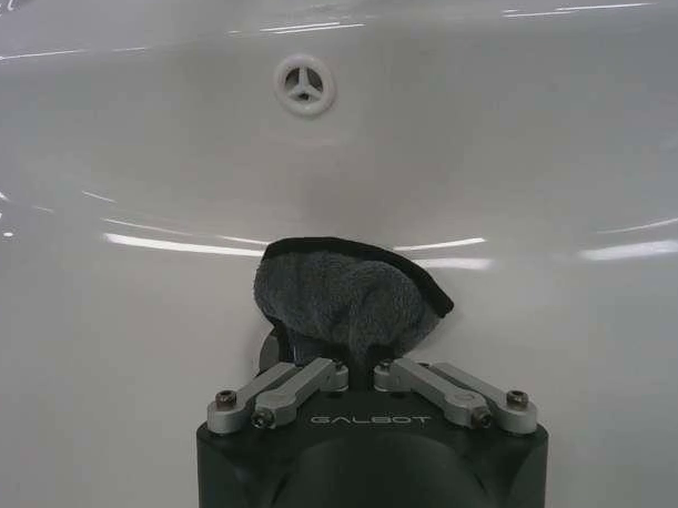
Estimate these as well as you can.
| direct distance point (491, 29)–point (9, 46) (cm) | 24.3 |
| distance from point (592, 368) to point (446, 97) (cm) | 13.7 |
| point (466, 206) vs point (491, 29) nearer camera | point (491, 29) |
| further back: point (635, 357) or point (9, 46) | point (9, 46) |
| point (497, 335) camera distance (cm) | 20.1 |
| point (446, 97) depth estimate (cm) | 18.9 |
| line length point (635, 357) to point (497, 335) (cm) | 5.7 |
